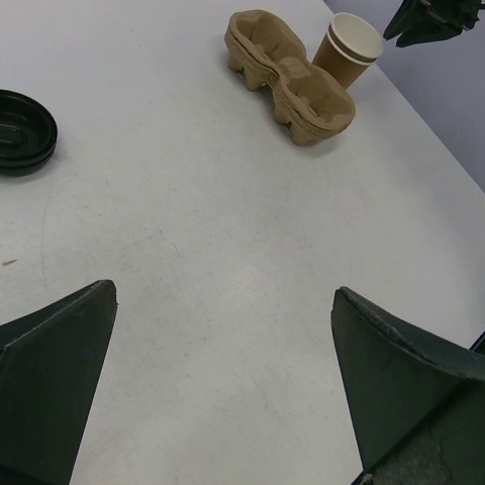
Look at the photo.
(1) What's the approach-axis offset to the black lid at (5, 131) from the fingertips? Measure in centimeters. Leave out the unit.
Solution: 25.1
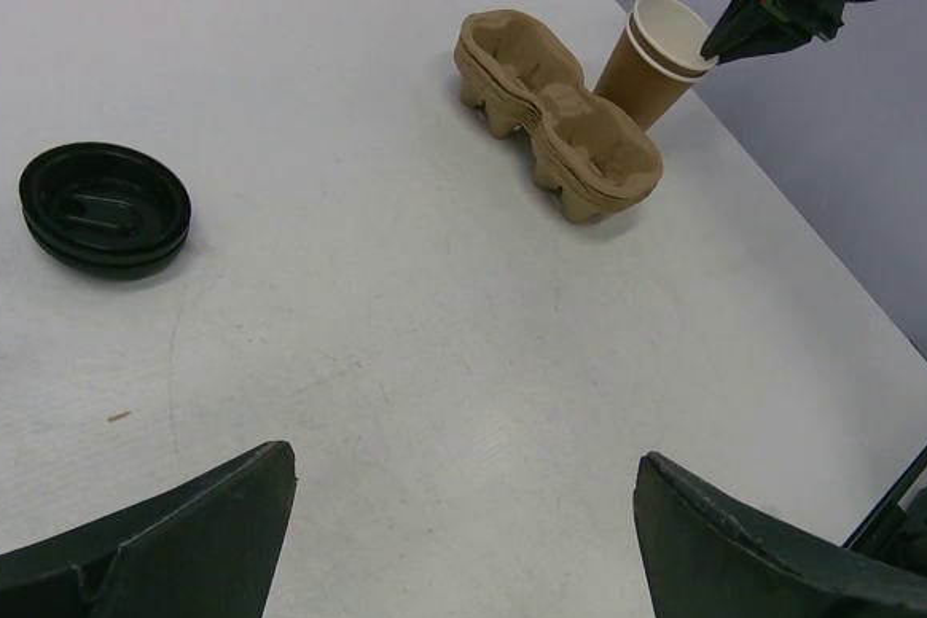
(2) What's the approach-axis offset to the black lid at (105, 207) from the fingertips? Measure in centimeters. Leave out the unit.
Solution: 24.8
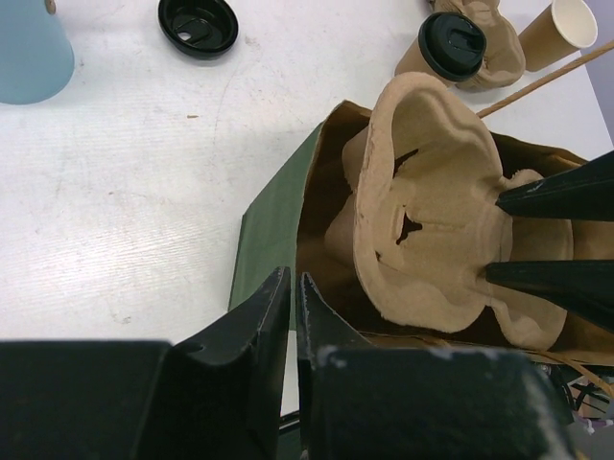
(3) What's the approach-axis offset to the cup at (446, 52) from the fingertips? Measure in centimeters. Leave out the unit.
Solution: 35.7
